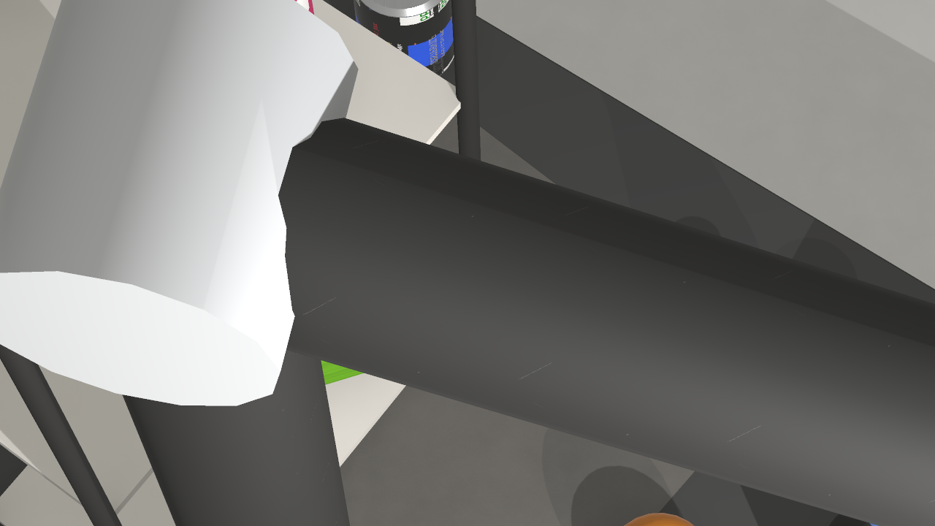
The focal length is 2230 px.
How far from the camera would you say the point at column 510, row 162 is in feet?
5.4 ft
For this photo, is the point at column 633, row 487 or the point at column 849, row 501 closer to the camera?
the point at column 849, row 501
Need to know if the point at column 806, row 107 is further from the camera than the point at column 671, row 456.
yes
